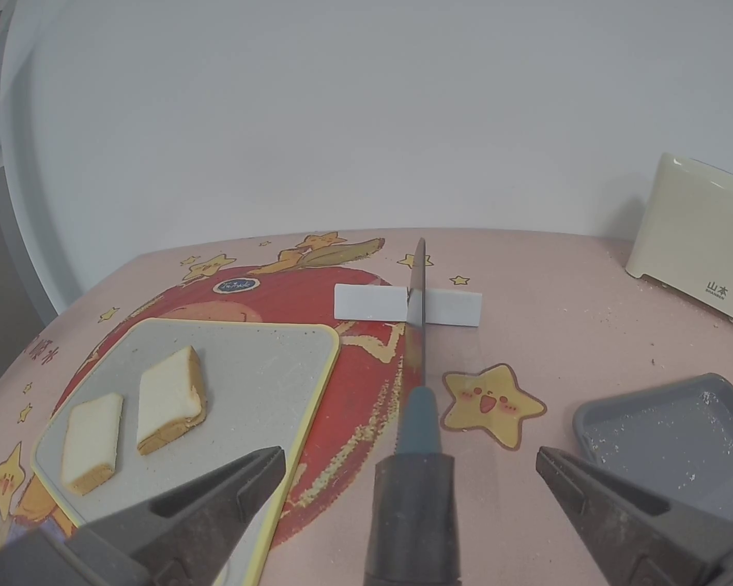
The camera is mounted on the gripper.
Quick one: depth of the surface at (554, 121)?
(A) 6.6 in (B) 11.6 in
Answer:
(B) 11.6 in
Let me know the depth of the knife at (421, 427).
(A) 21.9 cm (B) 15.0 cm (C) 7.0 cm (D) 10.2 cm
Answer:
(C) 7.0 cm
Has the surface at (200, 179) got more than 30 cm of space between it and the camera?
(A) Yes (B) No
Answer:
(A) Yes
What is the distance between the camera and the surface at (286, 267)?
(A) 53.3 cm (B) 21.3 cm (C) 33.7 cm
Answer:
(C) 33.7 cm
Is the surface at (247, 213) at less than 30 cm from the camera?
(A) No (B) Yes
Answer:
(A) No
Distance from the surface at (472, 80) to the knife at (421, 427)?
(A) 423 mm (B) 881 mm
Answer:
(A) 423 mm
